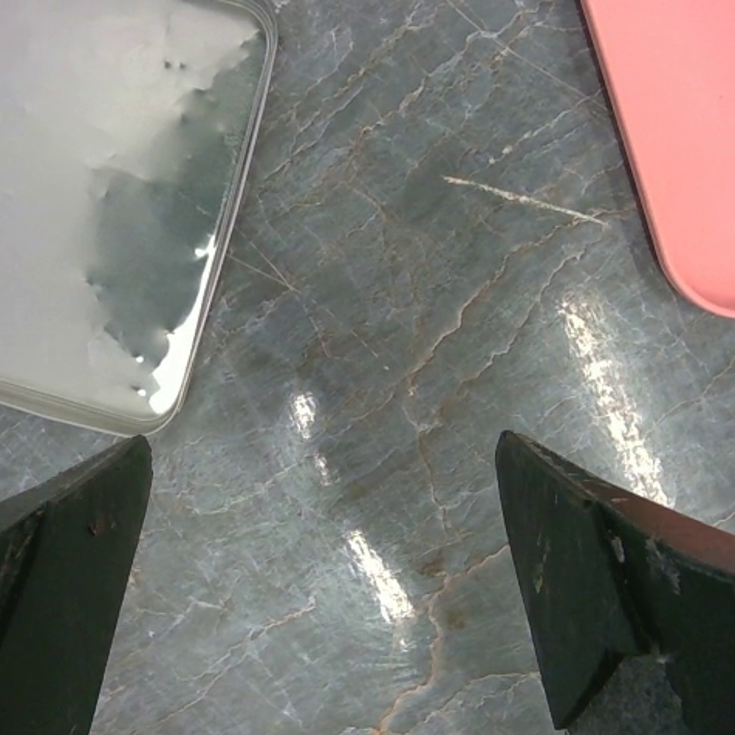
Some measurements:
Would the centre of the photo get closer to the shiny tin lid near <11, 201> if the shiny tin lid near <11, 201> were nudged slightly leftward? No
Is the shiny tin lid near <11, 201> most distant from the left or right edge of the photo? Right
